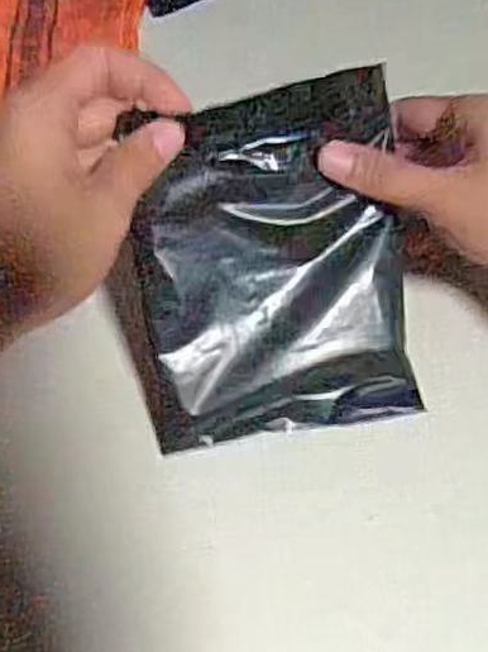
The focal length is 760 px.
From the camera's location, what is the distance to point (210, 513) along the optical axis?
1.205ft

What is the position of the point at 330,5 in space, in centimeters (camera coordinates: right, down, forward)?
(6.6, -24.2, 60.1)

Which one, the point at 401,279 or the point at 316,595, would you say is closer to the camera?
the point at 316,595

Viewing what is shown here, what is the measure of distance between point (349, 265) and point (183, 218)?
84 millimetres

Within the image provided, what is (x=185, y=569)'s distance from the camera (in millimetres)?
356

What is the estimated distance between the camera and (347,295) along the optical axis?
1.242 feet

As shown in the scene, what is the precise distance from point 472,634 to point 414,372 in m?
0.128

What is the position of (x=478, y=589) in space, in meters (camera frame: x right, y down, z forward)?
(0.109, 0.123, 0.350)

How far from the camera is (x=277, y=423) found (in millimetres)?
378

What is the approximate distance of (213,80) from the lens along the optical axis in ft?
2.051

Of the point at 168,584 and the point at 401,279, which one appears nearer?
the point at 168,584

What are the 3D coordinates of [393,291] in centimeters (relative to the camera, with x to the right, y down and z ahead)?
(7.4, -1.7, 38.2)

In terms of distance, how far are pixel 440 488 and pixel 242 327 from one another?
12.5cm

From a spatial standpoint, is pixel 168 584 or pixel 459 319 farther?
pixel 459 319

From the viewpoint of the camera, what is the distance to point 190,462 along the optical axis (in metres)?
0.376

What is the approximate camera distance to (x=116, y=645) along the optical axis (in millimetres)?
340

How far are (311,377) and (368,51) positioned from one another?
0.335 m

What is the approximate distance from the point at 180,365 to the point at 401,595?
15.0 centimetres

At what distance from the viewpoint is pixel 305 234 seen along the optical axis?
1.211 ft

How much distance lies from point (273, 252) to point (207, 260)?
0.105ft

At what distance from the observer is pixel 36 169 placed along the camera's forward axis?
304 millimetres
